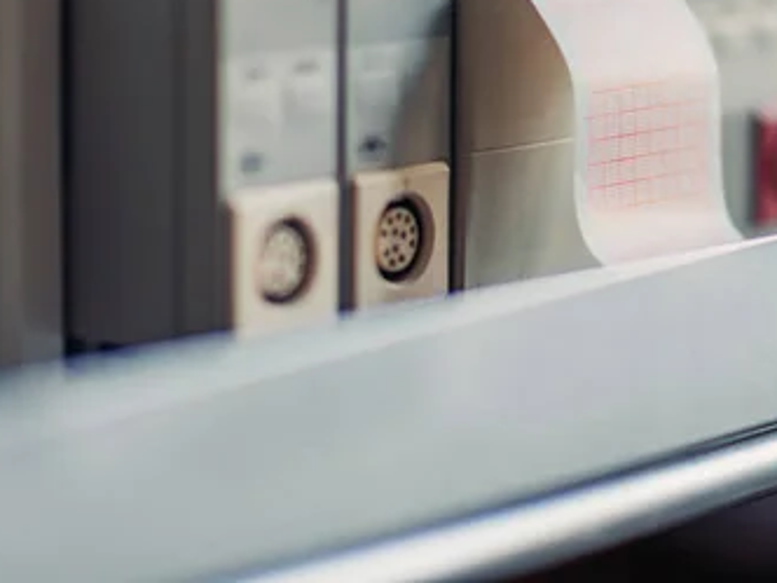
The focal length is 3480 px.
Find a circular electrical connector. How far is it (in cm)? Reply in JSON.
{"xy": [286, 263], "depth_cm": 76.8}
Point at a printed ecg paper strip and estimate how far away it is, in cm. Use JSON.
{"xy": [633, 99], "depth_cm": 81.2}
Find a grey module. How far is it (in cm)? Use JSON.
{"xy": [197, 99], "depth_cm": 75.2}
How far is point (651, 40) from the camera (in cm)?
82.3
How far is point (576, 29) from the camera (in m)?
0.806
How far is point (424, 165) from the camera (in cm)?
79.9
